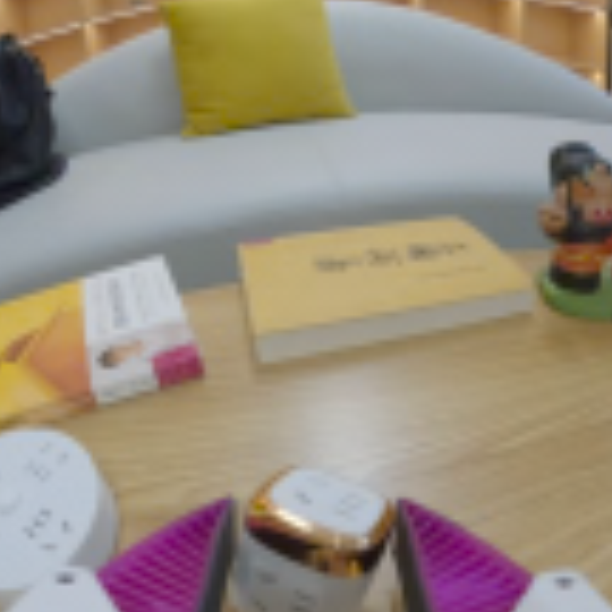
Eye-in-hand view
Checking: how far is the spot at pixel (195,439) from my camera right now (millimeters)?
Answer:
263 mm.
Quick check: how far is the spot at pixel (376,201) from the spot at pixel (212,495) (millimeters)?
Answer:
578 mm.
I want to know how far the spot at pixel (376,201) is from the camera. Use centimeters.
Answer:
72.9 cm.
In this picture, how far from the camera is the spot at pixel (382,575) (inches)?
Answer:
7.4 in.
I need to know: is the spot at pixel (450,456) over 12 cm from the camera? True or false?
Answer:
True.
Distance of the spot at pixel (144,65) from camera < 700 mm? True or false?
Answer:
False.
